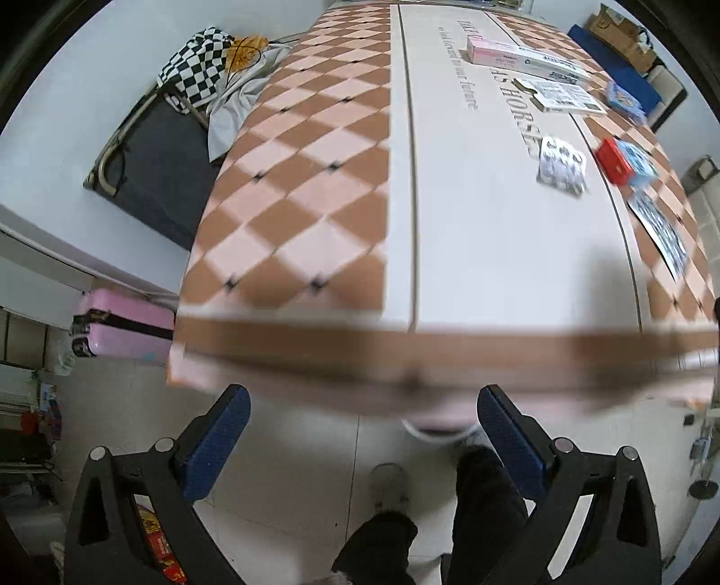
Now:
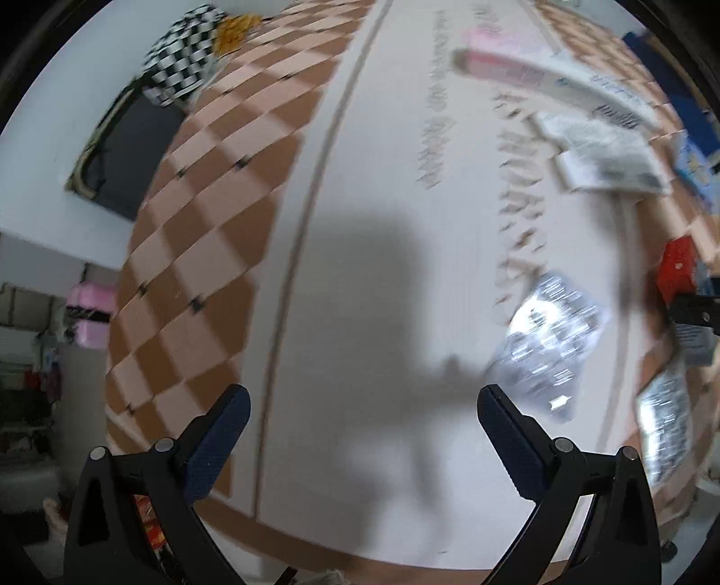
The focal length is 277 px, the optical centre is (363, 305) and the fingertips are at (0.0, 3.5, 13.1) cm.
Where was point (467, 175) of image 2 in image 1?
[490, 105]
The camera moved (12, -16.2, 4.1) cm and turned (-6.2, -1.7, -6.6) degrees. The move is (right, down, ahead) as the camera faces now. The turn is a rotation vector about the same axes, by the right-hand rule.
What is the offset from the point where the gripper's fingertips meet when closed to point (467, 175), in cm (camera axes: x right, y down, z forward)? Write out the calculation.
In image 1: (490, 105)
Lens distortion: too large to triangulate
Depth by eye ~ 18.1 cm
Right of the camera ~ 7.8 cm
Down from the camera ~ -9.8 cm
From the fingertips = (right, down, depth) - fingertips = (7.8, -9.8, 18.1) - (0.0, 3.5, 13.1) = (7.8, -13.3, 5.0) cm
Is that point where the fingertips would close? no
